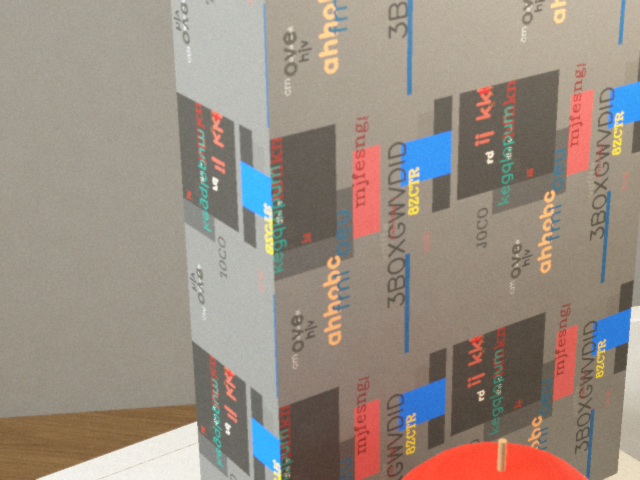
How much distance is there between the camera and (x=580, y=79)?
18.36 inches

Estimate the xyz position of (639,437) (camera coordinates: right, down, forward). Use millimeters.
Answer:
(163, 101, 705)

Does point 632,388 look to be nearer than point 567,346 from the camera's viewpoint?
No

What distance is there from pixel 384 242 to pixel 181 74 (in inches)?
3.29

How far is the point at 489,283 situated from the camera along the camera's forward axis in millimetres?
474

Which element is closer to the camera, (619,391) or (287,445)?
(287,445)

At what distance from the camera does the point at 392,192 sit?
0.435 m

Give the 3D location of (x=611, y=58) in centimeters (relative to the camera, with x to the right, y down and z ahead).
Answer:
(9.9, -6.2, 47.1)

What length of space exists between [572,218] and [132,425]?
110.65 inches

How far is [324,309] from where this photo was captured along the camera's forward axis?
1.429 feet

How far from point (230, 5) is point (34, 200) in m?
2.709

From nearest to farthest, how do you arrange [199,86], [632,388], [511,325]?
[199,86]
[511,325]
[632,388]

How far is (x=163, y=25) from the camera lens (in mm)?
2914

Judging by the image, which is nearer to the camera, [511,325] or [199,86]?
[199,86]

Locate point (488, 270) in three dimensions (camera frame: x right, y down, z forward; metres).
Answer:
(0.058, 0.010, 0.472)

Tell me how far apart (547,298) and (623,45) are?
93 mm

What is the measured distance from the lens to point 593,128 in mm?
478

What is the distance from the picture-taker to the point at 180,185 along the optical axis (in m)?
3.065

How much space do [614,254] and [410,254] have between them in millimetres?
98

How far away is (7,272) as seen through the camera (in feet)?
10.187

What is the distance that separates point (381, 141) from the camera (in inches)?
16.76

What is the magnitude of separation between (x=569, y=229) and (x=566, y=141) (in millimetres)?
34

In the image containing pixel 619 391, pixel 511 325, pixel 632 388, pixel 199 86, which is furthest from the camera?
pixel 632 388
